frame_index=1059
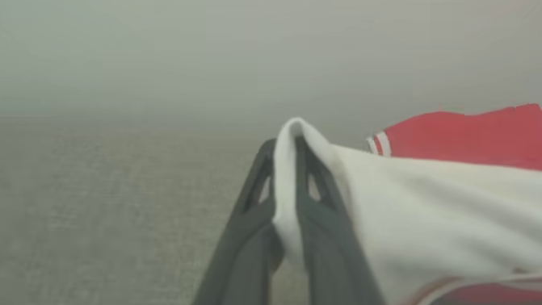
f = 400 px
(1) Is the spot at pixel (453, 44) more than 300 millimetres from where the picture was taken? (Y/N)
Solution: Y
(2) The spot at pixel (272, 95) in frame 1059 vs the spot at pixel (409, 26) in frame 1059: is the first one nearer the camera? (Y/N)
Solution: N
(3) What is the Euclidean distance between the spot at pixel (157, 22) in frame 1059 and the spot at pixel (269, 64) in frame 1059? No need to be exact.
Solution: Approx. 126 millimetres
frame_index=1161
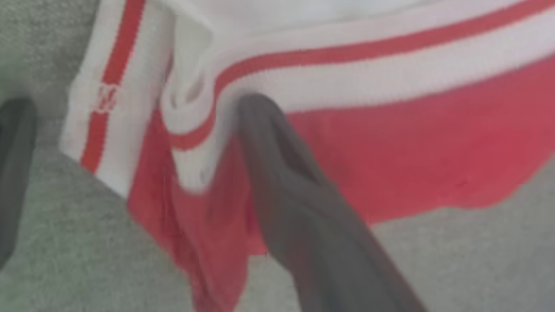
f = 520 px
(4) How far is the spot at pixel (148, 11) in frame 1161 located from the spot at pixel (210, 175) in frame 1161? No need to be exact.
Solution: Approx. 36 millimetres
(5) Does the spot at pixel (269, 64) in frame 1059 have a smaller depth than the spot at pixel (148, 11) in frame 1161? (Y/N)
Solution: N
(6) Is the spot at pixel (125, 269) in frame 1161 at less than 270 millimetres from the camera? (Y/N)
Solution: Y
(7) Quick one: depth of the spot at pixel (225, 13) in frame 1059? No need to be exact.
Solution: Approx. 404 millimetres
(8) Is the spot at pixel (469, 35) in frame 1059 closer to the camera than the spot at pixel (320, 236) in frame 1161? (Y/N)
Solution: N
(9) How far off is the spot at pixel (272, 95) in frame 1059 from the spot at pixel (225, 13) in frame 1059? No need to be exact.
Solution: Approx. 107 millimetres
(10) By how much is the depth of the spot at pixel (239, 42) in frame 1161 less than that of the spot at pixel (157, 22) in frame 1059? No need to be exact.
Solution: 313 millimetres
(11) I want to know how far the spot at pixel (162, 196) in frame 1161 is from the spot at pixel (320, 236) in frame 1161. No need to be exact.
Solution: Approx. 41 millimetres
